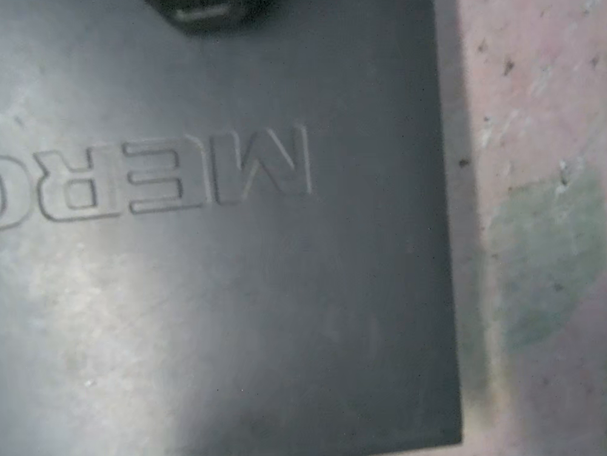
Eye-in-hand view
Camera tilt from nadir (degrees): 2
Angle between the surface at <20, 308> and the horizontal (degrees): 2
